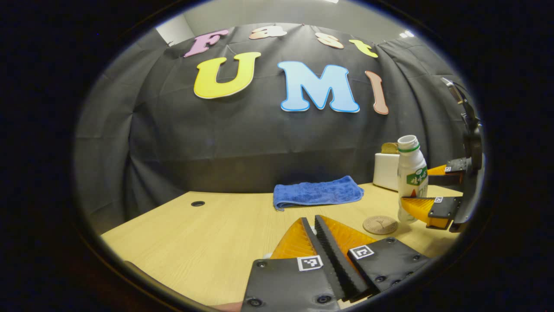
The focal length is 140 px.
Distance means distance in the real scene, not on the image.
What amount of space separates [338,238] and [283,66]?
2.700 ft

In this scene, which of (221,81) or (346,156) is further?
(346,156)

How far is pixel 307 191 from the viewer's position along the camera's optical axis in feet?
1.790

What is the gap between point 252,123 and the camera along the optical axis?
63.0 cm

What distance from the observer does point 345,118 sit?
0.675 m

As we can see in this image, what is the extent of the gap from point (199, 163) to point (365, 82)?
1.144m

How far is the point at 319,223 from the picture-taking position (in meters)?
0.113

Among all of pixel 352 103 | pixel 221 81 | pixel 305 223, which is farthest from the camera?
pixel 352 103

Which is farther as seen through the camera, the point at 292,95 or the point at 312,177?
the point at 312,177

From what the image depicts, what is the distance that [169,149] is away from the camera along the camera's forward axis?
0.581m

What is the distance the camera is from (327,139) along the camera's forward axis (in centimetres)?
68.8

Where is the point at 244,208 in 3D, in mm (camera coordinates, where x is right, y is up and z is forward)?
(-126, -219, 484)

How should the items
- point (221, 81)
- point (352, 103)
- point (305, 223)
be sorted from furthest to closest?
point (352, 103)
point (221, 81)
point (305, 223)

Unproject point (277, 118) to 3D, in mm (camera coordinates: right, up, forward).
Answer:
(0, 219, 641)

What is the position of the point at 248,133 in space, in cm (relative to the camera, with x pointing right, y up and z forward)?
(-13.8, 13.1, 63.5)

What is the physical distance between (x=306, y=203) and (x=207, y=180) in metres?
0.512

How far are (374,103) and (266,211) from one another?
36.39 inches

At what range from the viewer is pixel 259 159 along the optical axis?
2.181 feet

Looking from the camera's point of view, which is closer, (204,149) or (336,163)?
(204,149)

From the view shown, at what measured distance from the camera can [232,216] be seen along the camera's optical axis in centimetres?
41.3

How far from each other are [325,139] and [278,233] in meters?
0.562

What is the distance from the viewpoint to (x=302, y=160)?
695 mm

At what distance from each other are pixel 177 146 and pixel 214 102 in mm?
328
